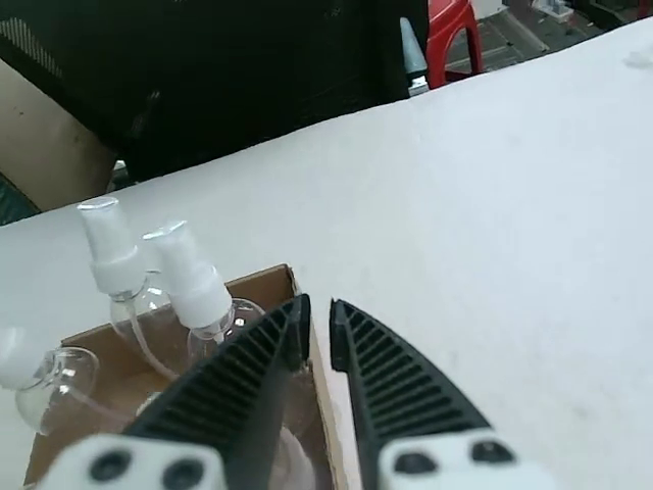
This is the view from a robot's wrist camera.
The distance between the lens and the cardboard box @ (268, 278) is 12 inches.
The distance between the lens and the spot at (480, 185) is 15 inches.
The distance between the lens and the spot at (602, 203) is 13 inches.
